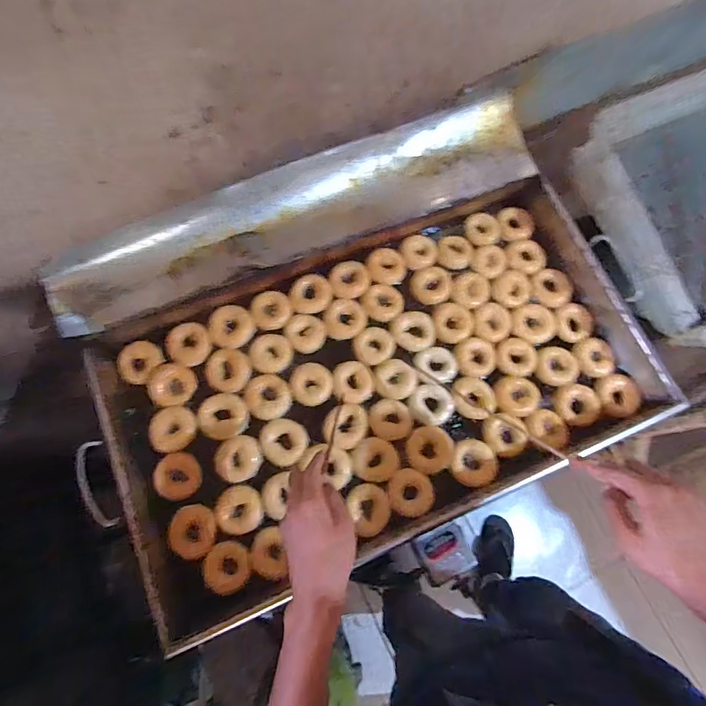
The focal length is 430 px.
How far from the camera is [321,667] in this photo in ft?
1.414

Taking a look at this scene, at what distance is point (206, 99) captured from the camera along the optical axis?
0.500 metres

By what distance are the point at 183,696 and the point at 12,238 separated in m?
1.105

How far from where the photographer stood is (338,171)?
723 millimetres

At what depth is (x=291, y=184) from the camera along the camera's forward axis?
0.703 meters

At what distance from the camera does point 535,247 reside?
2.701 ft

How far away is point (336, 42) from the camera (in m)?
0.524

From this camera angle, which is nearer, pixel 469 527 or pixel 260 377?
pixel 260 377

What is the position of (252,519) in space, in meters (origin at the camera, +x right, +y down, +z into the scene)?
(-0.156, 0.257, 0.678)

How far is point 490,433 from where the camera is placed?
73.3 centimetres

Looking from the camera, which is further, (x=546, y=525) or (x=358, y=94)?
(x=546, y=525)

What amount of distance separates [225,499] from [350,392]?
258 millimetres

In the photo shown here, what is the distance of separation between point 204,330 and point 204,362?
2.24 inches

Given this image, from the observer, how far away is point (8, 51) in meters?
0.370

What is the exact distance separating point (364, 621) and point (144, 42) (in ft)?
4.900

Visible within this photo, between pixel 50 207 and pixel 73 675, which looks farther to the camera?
pixel 73 675

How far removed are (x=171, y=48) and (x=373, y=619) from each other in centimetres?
148.4

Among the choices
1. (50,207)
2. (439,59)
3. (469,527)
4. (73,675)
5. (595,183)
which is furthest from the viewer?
(469,527)

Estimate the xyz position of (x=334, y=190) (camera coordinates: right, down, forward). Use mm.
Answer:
(-32, -276, 734)

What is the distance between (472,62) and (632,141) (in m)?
0.461

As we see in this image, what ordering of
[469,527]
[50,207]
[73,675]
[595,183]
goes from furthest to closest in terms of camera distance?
[469,527] > [595,183] > [73,675] > [50,207]

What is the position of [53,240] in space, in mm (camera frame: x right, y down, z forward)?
(-413, -156, 595)

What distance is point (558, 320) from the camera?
2.580 feet
